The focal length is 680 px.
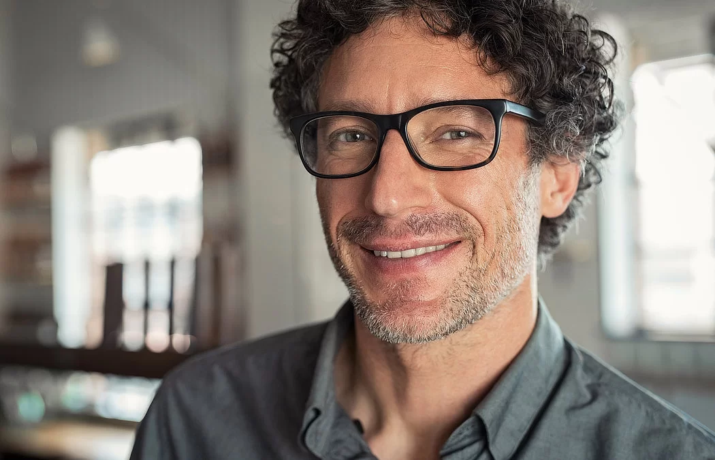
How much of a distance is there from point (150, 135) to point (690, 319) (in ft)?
12.1

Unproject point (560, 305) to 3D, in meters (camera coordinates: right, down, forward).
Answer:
(0.98, 0.36, 3.26)

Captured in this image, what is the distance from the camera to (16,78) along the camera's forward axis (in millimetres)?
5809

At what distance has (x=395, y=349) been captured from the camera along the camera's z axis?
1192 mm

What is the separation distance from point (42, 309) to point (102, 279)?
0.66 m

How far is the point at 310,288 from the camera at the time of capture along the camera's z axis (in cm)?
370

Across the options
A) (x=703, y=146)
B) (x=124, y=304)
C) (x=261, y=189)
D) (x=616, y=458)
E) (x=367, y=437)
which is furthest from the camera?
(x=124, y=304)

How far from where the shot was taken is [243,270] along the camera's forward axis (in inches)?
159

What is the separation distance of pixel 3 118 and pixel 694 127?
5310mm

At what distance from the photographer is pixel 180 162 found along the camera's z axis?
474 centimetres

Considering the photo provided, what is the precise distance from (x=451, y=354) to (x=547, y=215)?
1.15 feet

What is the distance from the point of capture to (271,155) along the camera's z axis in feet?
12.7

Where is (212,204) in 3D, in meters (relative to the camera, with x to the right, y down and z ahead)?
(-0.96, -0.17, 4.45)

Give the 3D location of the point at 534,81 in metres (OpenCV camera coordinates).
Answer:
(0.31, -0.26, 1.20)

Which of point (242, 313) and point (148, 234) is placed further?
point (148, 234)

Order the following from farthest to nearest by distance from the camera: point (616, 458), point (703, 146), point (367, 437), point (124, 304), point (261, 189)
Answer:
point (124, 304)
point (261, 189)
point (703, 146)
point (367, 437)
point (616, 458)

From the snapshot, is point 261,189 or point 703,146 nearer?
point 703,146

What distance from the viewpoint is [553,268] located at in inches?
129

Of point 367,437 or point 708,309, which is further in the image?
point 708,309

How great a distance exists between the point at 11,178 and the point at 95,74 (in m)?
1.33

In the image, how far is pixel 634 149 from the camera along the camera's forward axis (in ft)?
10.9

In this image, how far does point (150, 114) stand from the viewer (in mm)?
4809

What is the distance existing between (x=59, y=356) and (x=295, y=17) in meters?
2.95
